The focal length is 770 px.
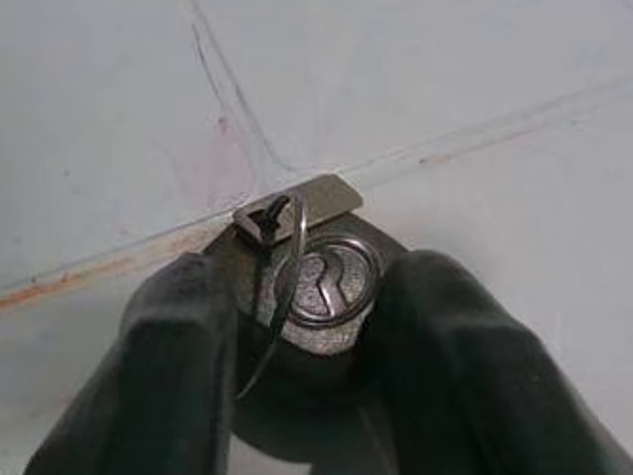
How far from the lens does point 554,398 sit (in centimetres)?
7.0

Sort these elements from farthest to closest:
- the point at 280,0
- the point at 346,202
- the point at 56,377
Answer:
the point at 280,0 → the point at 346,202 → the point at 56,377

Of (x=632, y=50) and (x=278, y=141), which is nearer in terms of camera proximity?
(x=278, y=141)

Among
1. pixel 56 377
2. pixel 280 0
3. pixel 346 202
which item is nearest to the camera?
pixel 56 377

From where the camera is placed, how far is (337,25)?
0.516ft

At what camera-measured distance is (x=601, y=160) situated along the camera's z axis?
0.145m

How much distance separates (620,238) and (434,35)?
0.182 feet

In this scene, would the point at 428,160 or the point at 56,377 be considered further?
the point at 428,160

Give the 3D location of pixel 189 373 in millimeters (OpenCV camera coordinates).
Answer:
(-12, 13, 74)

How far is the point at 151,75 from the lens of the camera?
14.0 cm

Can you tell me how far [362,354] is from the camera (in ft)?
0.355

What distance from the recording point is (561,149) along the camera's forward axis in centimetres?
14.5

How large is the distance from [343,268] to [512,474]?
0.182 feet

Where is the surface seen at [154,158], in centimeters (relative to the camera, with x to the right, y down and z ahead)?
(-2.7, -1.3, 12.7)

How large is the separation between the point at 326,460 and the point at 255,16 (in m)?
0.093

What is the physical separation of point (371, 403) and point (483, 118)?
0.063 metres

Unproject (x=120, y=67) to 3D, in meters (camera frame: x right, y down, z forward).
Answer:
(-0.036, -0.031, 0.140)

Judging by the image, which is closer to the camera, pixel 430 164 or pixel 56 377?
pixel 56 377

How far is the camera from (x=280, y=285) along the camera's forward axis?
0.113 metres

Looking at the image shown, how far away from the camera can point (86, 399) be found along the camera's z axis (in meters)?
0.073

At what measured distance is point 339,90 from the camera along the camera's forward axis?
14.5 cm

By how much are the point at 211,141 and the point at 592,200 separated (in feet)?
0.217
